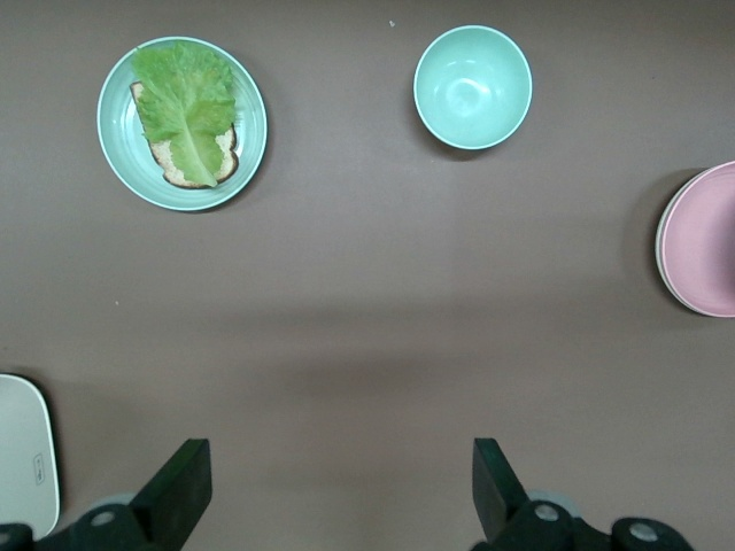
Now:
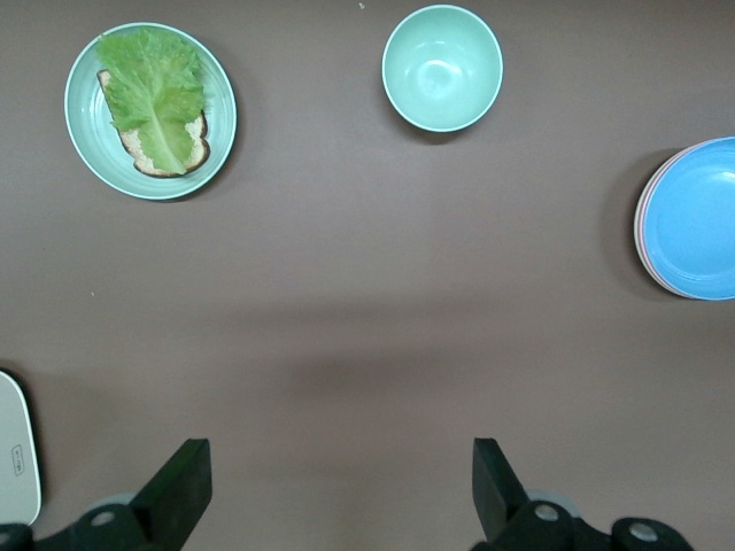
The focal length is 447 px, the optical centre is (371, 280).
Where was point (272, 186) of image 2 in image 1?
[300, 199]
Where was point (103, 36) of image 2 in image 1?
[139, 49]
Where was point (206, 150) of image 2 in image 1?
[235, 163]
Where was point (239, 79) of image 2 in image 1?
[269, 93]
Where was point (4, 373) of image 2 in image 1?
[26, 381]
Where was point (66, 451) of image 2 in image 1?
[85, 460]
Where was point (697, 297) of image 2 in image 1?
[716, 315]
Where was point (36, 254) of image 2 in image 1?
[62, 262]
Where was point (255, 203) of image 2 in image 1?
[282, 216]
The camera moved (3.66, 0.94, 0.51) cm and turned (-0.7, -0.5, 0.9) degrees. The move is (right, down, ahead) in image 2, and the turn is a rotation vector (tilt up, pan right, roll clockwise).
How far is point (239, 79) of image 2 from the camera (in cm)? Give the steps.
In image 1: (269, 93)
Lens distortion: small
Without the rotation = (269, 93) rotated by (0.7, 0.5, -0.9) degrees = (270, 89)
Parallax in x = 270 - 239 = 31 px
Pixels from centre = 270 - 371 = -101 px
Depth = (focal length × move right - pixels from centre × move ahead) / parallax = (447 × 3.66 - (-101) × 0.51) / 31 = (1636.02 - (-51.51)) / 31 = 1687.53 / 31 = 54.4 cm
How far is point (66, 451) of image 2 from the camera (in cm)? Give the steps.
In image 1: (85, 460)
Lens distortion: small
Without the rotation = (85, 460) rotated by (0.7, 0.5, -0.9) degrees = (95, 457)
Parallax in x = 95 - 66 = 29 px
Pixels from centre = 95 - 371 = -276 px
Depth = (focal length × move right - pixels from centre × move ahead) / parallax = (447 × 3.66 - (-276) × 0.51) / 29 = (1636.02 - (-140.76)) / 29 = 1776.78 / 29 = 61.3 cm
